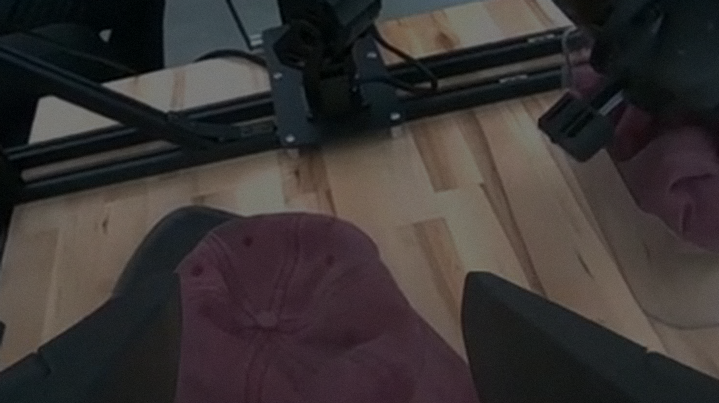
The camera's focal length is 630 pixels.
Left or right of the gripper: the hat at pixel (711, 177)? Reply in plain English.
The answer is right.
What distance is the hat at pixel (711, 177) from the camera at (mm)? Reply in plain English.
The hat at pixel (711, 177) sits about 378mm away.
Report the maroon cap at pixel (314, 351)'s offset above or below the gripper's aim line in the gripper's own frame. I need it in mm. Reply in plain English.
About 197mm down.
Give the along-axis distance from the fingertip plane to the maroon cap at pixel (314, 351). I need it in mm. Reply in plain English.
Still 267mm.
